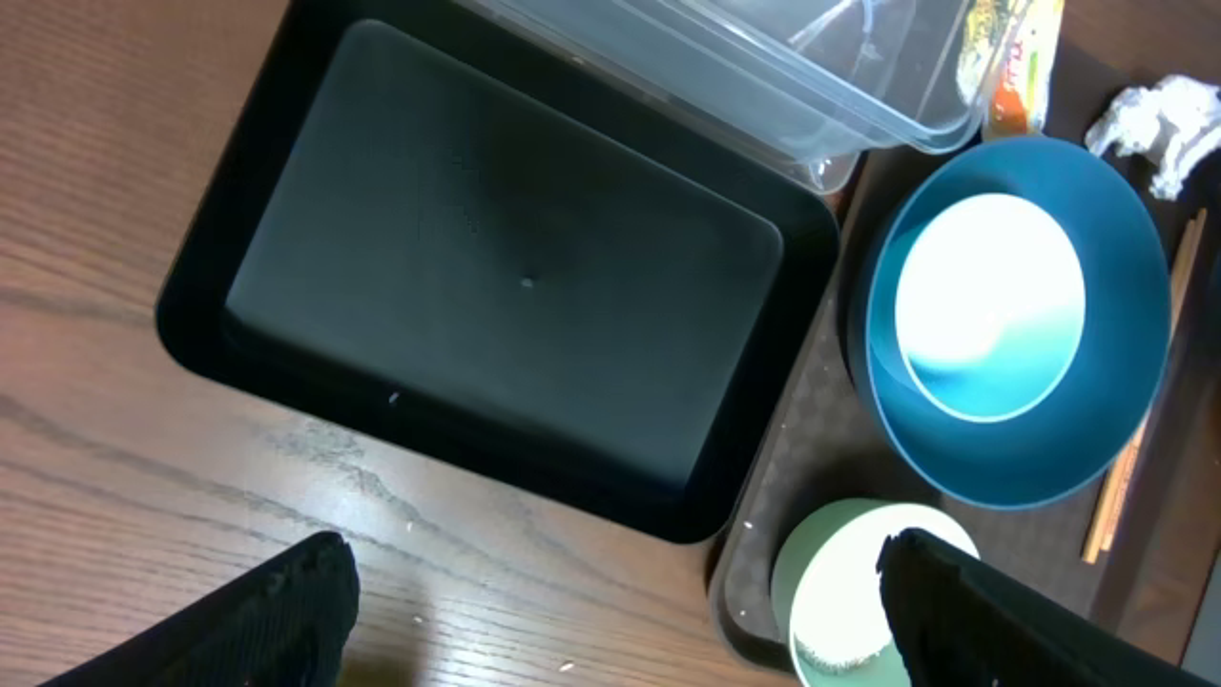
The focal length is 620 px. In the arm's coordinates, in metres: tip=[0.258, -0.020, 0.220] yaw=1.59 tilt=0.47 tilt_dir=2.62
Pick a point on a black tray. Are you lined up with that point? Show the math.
Black tray: at (493, 270)
Where the gripper would land: (498, 385)
Offset right in the picture: about -0.003 m
Offset up in the picture: about 0.058 m
Picture right, in the arm's axes = (cos(yaw), sin(yaw)) = (cos(1.59), sin(1.59)) = (-0.019, 1.000)
Picture up, in the arm's axes = (-sin(yaw), cos(yaw)) = (-1.000, -0.019)
Move = offset right * picture right + offset up * picture up = -0.003 * (-0.019, 1.000) + 0.058 * (-1.000, -0.019) = (-0.058, -0.004) m
New position = tip + move = (0.258, -0.020) + (-0.058, -0.004) = (0.200, -0.024) m
Length of the move = sqrt((-0.058)^2 + (-0.004)^2) = 0.058 m
Lined up (within 0.02 m)? 0.058 >= 0.02, so no
